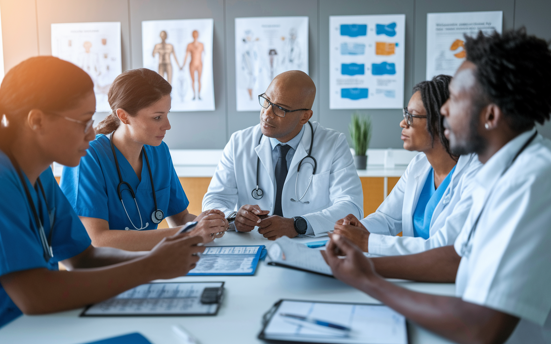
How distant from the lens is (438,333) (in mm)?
874

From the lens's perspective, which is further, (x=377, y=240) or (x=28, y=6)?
(x=28, y=6)

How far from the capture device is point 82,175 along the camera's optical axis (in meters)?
1.75

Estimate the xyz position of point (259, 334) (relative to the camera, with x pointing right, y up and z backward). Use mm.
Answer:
(-34, -350, -878)

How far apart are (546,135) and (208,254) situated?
3.52 meters

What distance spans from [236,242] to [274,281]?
0.50 metres

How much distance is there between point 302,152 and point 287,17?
1.90 m

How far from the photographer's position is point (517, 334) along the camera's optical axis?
3.33 ft

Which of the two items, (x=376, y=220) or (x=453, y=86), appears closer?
(x=453, y=86)

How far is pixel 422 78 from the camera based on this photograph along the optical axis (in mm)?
3709

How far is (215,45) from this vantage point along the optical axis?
3854mm

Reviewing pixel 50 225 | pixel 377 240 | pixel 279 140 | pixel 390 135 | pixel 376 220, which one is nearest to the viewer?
pixel 50 225

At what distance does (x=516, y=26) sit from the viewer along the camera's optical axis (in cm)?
356

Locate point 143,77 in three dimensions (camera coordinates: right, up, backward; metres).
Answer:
(-0.60, 0.43, -1.86)

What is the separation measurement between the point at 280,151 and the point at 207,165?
1.68 m

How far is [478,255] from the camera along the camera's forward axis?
0.90 meters

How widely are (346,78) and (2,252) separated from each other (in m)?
3.27

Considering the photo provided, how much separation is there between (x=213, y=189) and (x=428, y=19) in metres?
2.57

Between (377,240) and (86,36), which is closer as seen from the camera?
(377,240)

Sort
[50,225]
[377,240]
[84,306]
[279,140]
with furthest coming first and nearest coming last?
1. [279,140]
2. [377,240]
3. [50,225]
4. [84,306]

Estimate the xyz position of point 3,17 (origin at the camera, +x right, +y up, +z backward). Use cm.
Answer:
(-262, 150, -395)

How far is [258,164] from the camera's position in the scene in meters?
2.37

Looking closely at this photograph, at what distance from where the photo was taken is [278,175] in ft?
7.75
